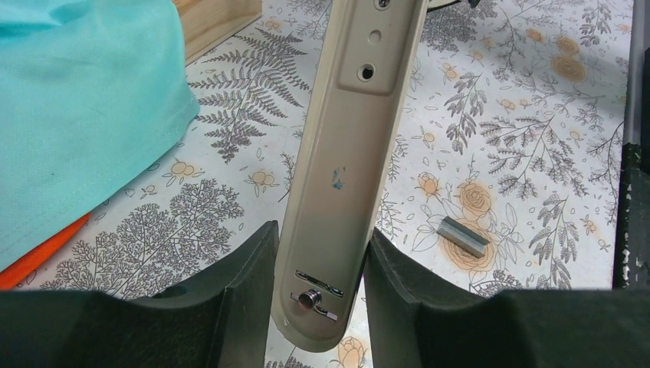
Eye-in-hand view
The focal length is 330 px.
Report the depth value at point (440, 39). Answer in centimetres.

35.4 cm.

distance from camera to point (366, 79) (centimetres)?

Roughly 12.3 cm from the viewpoint.

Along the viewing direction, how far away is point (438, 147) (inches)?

Close to 11.2 in.

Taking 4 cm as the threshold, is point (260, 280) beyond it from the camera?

yes

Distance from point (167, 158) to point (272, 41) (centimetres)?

Around 15.7 cm, point to point.

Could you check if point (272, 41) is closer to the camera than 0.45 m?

yes

